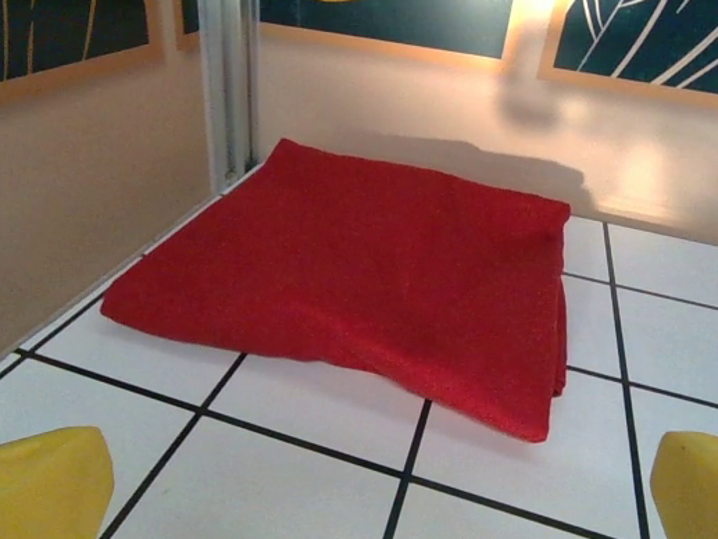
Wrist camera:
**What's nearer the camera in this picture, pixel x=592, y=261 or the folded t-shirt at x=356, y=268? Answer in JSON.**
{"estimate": "folded t-shirt at x=356, y=268"}

